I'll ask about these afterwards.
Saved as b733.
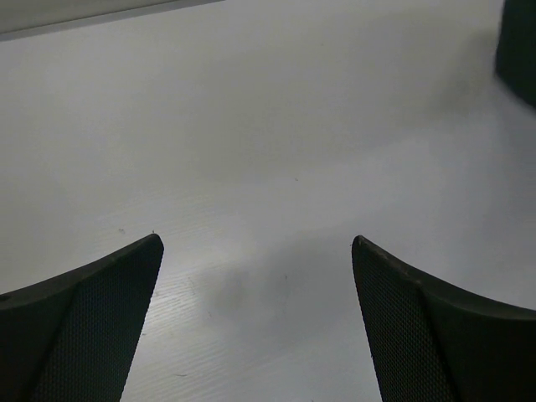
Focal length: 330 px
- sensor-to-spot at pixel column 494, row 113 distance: 46.4 cm
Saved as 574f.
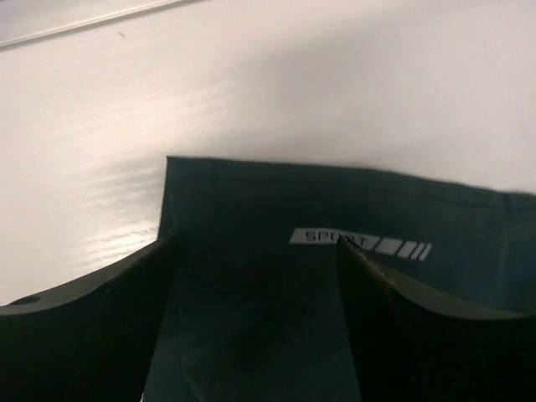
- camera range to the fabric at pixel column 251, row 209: 14.4 cm
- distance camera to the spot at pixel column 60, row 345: 6.7 cm
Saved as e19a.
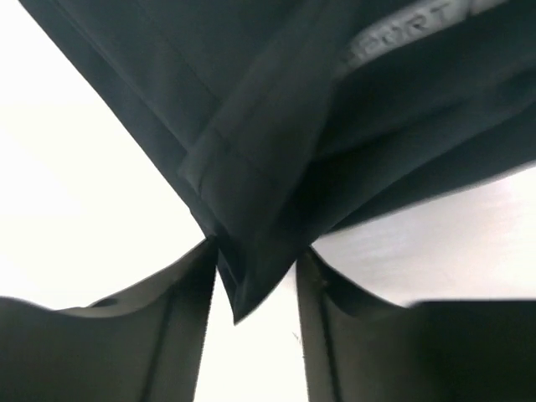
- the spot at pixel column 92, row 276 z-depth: 19.5 cm
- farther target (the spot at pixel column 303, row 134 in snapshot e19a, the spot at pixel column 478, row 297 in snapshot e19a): the spot at pixel column 478, row 297 in snapshot e19a
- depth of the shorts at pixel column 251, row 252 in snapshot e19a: 13.1 cm
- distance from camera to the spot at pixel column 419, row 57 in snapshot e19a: 10.0 cm
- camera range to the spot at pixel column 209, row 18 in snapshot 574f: 14.7 cm
